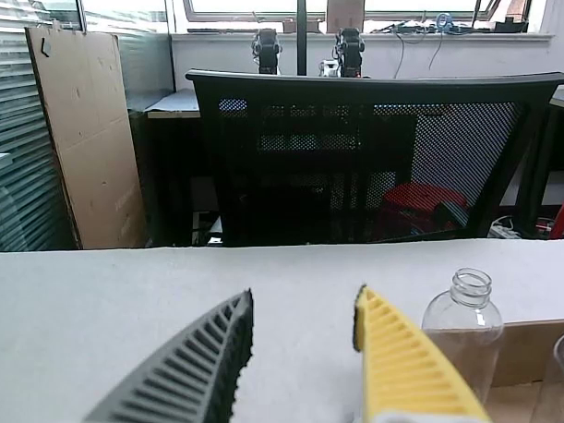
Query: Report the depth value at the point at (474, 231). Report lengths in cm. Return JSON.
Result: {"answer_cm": 67.8}
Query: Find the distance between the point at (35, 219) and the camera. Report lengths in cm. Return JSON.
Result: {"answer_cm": 101.2}
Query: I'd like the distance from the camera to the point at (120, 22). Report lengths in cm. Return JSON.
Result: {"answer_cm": 142.7}
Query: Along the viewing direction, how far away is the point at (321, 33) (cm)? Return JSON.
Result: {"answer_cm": 207.2}
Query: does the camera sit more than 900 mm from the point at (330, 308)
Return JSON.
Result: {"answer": false}
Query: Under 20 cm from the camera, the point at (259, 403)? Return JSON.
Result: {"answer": false}
